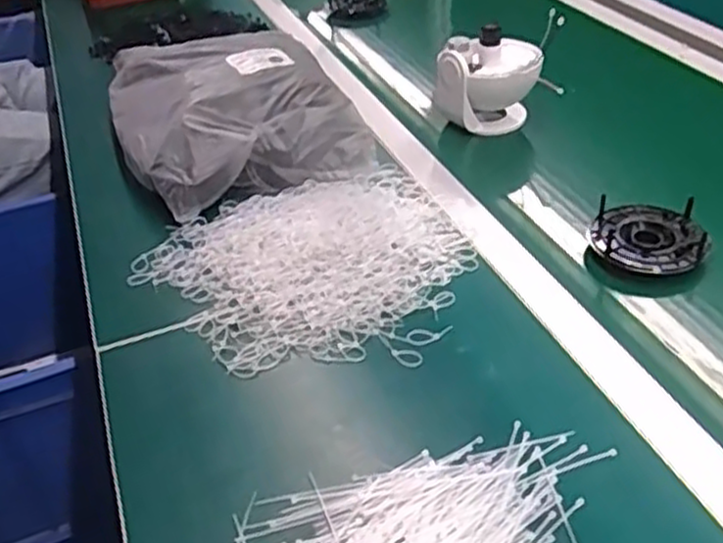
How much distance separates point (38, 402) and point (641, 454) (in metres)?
0.68

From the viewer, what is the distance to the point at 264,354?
1.983 ft

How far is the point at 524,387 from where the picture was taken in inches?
21.95

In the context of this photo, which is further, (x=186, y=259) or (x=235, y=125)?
(x=235, y=125)

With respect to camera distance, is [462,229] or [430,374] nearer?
[430,374]

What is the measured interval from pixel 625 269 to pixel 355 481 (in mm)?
312

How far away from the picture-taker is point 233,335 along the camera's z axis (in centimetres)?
62.4

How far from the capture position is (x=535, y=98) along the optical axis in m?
0.86

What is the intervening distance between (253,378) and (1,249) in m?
0.76

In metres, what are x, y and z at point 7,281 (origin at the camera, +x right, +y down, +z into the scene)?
(-0.577, 0.017, 1.226)

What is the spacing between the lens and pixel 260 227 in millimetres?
722

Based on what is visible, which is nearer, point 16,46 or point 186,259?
point 186,259

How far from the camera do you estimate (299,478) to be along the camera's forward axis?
50.7cm

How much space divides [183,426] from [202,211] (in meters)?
0.28

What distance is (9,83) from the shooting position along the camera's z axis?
133.4cm

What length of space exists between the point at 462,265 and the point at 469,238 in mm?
44

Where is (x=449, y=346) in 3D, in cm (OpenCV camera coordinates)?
(7.0, 6.0, 59.9)

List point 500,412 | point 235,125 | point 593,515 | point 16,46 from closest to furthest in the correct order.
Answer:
1. point 593,515
2. point 500,412
3. point 235,125
4. point 16,46

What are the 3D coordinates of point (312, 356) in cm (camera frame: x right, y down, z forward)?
(-3.9, 6.7, 59.9)

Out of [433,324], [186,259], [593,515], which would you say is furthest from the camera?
[186,259]

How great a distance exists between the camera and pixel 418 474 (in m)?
0.50

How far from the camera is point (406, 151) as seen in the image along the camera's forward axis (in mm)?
1572

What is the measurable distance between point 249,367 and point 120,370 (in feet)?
0.36
